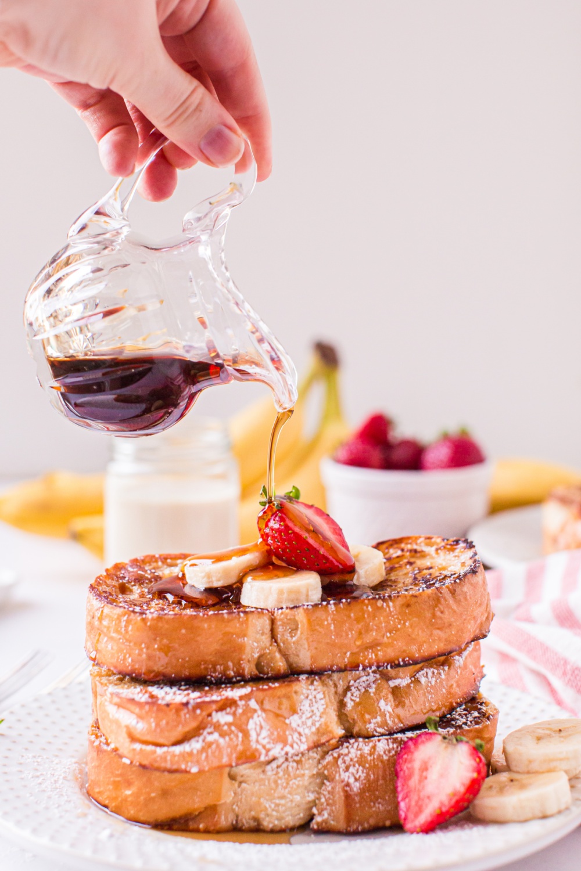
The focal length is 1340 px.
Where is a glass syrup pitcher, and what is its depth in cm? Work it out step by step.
Position in the image: (147, 316)
Edge pixels: (58, 410), (254, 162)
Size in pixels = sqrt((254 - 58)^2 + (410 - 162)^2) = 316 px
Physical size ≈ 9.8 cm
Distance from the camera = focal length * physical size / size in pixels = 1340 * 9.8 / 316 = 41.6 cm
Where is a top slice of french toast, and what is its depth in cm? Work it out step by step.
Position in the image: (298, 633)
Edge pixels: (86, 637), (487, 602)
Size in pixels = sqrt((487 - 86)^2 + (637 - 602)^2) = 403 px
Physical size ≈ 12.2 cm
Distance from the camera = focal length * physical size / size in pixels = 1340 * 12.2 / 403 = 40.6 cm
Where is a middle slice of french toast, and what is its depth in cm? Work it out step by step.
Position in the image: (275, 712)
Edge pixels: (102, 730), (478, 686)
Size in pixels = sqrt((478 - 102)^2 + (730 - 686)^2) = 379 px
Physical size ≈ 11.2 cm
Distance from the camera = focal length * physical size / size in pixels = 1340 * 11.2 / 379 = 39.6 cm
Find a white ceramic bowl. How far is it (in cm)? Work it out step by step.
Position in the image: (404, 500)
Edge pixels: (327, 501), (488, 500)
Size in pixels = sqrt((488 - 327)^2 + (501 - 500)^2) = 161 px
Physical size ≈ 8.3 cm
Distance from the camera = focal length * physical size / size in pixels = 1340 * 8.3 / 161 = 69.1 cm
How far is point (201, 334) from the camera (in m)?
0.411
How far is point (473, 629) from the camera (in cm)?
42.7
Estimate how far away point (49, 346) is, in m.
0.414
